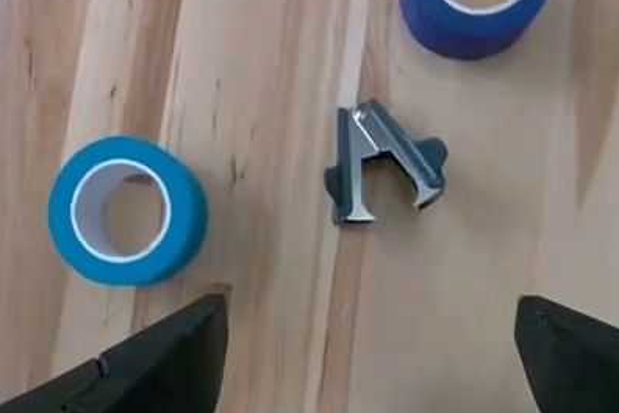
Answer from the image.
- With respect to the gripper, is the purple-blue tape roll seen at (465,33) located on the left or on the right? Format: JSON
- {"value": "right"}
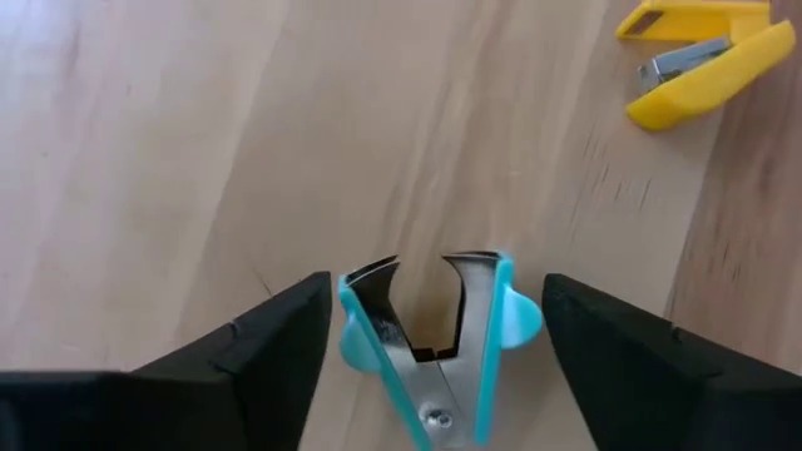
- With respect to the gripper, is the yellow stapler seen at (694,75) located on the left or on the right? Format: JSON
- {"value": "right"}
